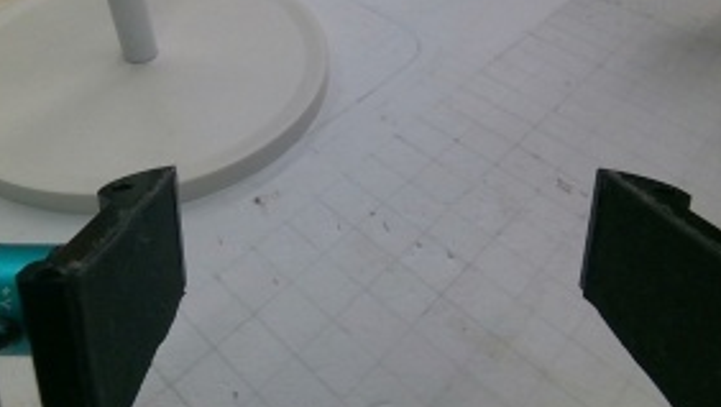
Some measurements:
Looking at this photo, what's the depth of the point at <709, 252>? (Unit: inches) 3.0 inches.
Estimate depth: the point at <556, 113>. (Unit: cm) 30.7 centimeters.
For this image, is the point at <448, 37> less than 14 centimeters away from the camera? No.
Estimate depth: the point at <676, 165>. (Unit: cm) 28.7 centimeters.
